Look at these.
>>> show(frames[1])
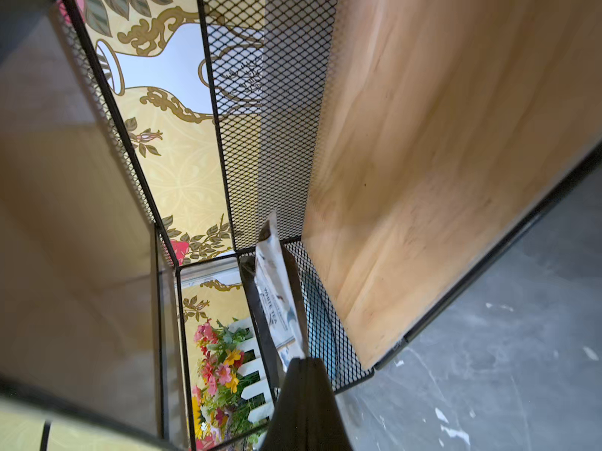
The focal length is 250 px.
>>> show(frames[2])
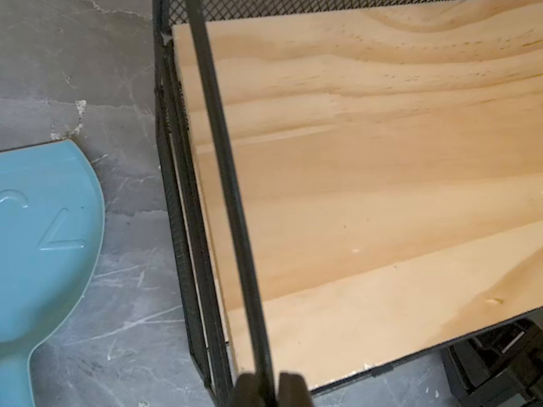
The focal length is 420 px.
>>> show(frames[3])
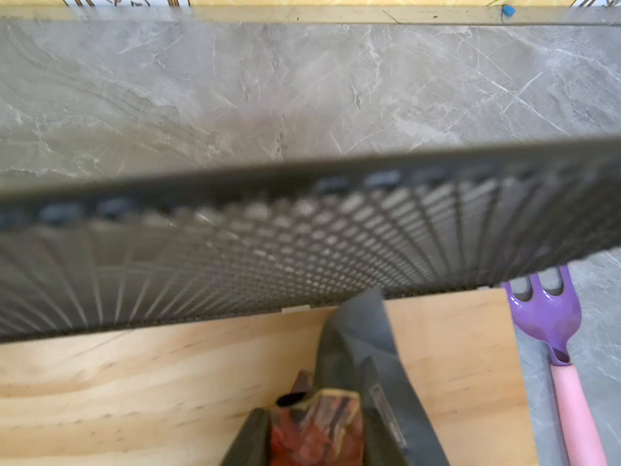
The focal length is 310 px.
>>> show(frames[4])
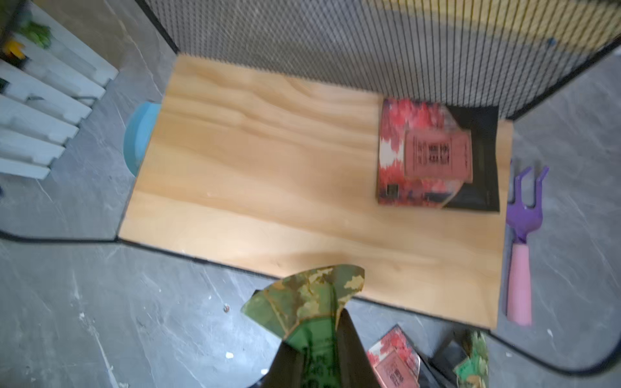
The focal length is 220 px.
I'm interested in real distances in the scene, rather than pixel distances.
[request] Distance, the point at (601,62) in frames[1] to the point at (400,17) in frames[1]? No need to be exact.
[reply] Straight line: 3 inches.
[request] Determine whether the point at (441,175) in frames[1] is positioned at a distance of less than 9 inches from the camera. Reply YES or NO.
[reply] YES
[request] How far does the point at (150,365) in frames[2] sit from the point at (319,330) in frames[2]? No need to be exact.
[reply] 7 inches
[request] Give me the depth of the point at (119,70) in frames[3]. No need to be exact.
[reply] Close to 12 inches.
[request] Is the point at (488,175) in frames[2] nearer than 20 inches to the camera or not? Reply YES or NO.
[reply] YES
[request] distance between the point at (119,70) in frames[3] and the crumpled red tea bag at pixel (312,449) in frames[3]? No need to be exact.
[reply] About 14 inches apart.
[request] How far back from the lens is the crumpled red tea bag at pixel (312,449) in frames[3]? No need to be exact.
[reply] Estimated at 3 inches.
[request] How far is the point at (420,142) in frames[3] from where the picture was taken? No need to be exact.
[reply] That's 12 inches.
